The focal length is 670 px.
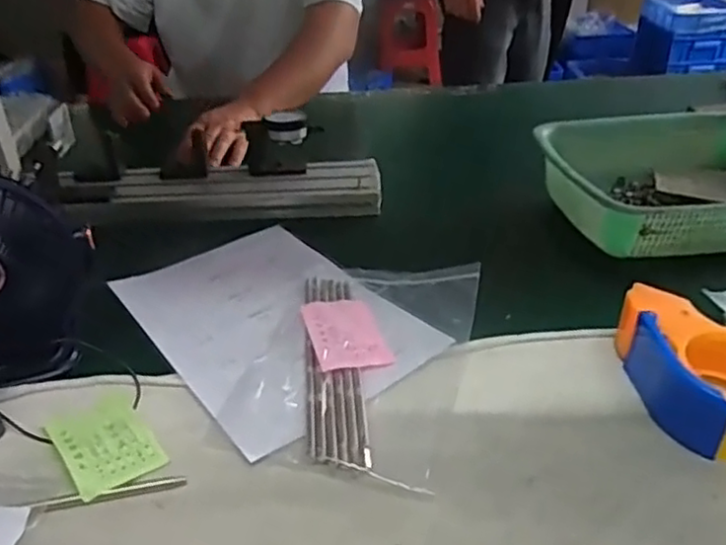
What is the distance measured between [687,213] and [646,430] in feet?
0.824

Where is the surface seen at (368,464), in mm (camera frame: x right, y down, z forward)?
(4, 137, 478)

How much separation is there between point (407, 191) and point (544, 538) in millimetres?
893

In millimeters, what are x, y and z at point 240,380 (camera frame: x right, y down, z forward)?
(-104, 91, 560)

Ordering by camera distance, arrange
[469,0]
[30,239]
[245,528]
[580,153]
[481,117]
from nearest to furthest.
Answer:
[245,528] < [30,239] < [580,153] < [481,117] < [469,0]

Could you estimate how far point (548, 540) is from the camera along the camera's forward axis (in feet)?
1.422

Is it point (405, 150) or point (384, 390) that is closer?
point (384, 390)

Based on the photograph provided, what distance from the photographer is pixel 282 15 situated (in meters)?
1.265

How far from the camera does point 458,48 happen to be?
6.658 feet

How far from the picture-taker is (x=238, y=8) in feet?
4.172

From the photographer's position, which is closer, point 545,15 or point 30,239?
point 30,239

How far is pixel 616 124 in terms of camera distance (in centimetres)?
82.9

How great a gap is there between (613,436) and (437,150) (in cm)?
80.9

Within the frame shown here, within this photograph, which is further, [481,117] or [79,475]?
[481,117]

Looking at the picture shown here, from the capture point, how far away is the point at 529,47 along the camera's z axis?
2160 millimetres

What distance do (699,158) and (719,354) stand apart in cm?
43.3

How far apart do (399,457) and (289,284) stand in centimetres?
26.5

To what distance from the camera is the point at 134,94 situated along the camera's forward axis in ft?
3.542

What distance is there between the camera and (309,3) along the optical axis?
1.187m

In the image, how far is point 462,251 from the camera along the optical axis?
1272mm

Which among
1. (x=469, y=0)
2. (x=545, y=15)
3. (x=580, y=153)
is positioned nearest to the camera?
(x=580, y=153)

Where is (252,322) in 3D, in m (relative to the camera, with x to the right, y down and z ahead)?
(-0.107, 0.048, 0.640)

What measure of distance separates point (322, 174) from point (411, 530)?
0.520 metres
